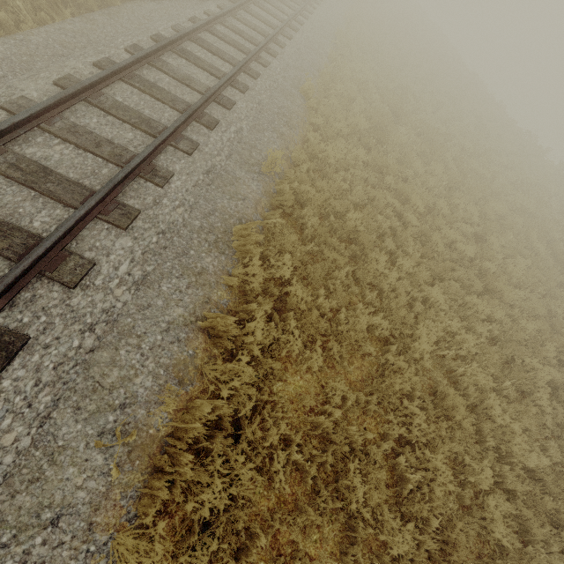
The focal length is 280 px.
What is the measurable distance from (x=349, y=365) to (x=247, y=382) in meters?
2.22

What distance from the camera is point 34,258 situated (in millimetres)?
3170

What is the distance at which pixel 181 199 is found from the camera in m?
4.79

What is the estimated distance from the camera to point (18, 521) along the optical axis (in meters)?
2.44

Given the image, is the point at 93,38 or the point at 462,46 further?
the point at 462,46

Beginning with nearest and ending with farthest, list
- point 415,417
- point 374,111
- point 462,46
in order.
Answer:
1. point 415,417
2. point 374,111
3. point 462,46

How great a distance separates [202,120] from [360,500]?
23.4 feet

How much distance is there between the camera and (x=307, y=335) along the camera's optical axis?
4.90 metres

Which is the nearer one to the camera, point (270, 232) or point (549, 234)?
point (270, 232)

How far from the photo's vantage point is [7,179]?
3736 mm

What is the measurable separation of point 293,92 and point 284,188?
4504mm

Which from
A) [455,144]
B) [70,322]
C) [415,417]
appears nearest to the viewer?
[70,322]

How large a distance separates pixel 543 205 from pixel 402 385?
14.7m

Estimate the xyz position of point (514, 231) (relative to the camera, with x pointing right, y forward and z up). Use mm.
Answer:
(9109, 11062, 1988)

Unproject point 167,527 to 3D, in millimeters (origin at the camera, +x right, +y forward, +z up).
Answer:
(-1271, 3141, -2733)

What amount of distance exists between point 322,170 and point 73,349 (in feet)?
23.4

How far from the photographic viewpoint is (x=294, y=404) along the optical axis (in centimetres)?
448

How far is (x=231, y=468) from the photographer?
11.1 ft

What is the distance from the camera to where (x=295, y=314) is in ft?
17.4

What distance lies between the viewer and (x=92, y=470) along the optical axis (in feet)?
9.12

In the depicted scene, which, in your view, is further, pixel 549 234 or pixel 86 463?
pixel 549 234

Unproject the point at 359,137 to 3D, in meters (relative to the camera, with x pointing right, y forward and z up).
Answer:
(2.74, 9.91, 5.09)

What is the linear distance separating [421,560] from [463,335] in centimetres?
405
